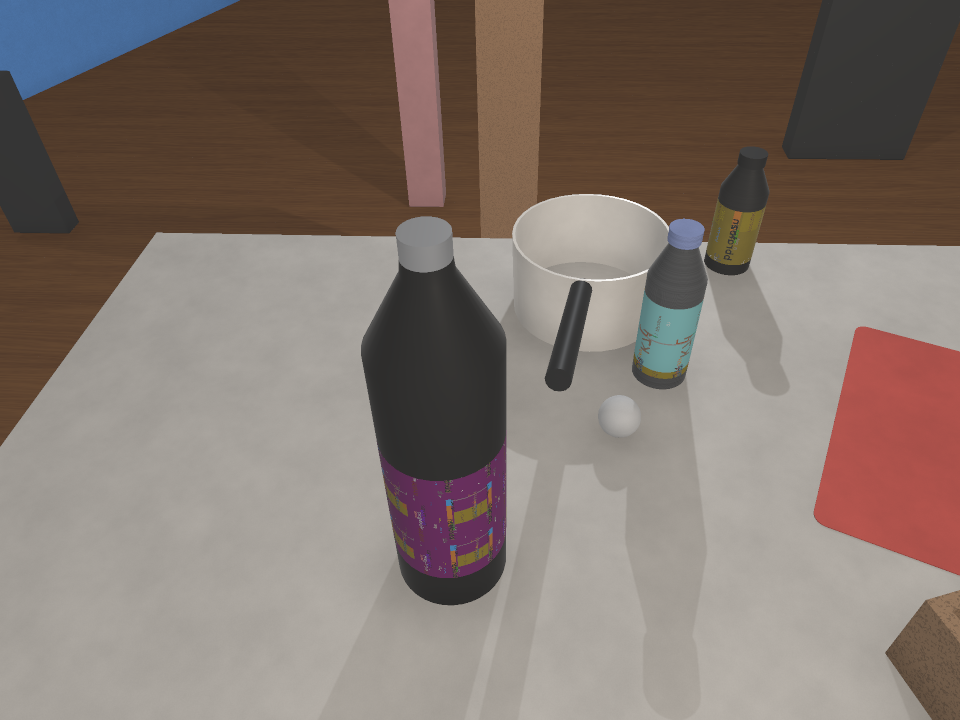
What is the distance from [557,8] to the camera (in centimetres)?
403.4

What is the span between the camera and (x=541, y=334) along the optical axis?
30.79 inches

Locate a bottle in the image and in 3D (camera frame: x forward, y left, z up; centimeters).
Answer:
(738, 214), at (81.2, -29.2, 16.4)

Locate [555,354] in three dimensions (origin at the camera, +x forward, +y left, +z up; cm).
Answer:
(59.2, -6.2, 0.5)

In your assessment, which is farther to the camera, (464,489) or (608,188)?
(608,188)

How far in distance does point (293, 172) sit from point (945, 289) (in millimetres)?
2307

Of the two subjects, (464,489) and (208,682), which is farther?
(208,682)

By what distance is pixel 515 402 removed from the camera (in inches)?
28.29

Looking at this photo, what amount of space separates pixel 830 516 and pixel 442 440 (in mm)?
377

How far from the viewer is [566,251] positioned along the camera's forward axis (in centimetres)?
87.6

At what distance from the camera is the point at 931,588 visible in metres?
0.560

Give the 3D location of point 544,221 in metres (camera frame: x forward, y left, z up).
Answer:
(0.835, -0.075, 0.161)

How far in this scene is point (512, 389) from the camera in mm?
732

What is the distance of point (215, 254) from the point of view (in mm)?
927

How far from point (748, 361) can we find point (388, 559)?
0.425 meters

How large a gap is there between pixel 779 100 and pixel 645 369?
9.232 feet

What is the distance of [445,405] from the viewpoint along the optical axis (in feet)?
1.341

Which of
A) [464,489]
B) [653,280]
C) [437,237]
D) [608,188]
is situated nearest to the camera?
[437,237]

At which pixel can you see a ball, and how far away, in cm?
(619, 416), 65.5 cm
